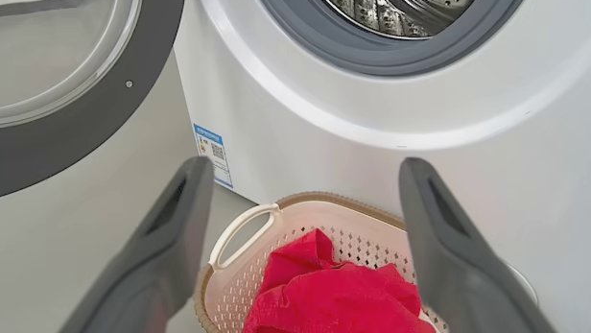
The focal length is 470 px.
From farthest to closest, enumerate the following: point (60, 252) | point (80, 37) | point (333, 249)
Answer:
point (60, 252), point (333, 249), point (80, 37)

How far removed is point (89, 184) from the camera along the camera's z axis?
0.912 m

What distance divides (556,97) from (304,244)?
1.146 feet

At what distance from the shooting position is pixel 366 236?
0.606 meters

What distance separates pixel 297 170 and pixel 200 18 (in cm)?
24.5

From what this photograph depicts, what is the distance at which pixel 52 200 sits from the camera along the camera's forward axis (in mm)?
885

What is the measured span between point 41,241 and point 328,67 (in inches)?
23.04

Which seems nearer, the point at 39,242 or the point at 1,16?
the point at 1,16

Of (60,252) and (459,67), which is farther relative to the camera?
(60,252)

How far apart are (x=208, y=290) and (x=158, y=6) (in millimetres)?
329

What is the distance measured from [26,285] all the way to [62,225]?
13.1 centimetres

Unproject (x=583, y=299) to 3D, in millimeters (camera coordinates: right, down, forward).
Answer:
(290, 135, 482)

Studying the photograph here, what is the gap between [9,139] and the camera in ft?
1.599

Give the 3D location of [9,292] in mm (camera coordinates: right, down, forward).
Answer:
(-438, 192, 720)

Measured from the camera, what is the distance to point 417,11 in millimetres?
832

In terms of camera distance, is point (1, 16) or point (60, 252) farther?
point (60, 252)

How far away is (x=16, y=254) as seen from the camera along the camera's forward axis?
784 mm

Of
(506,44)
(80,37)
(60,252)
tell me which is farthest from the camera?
(60,252)

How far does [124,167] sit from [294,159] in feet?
1.469

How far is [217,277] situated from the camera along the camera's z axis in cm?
53.8

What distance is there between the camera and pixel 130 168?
940mm

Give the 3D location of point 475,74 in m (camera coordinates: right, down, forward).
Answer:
(0.170, -0.087, 0.443)

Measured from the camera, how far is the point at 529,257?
1.624 ft
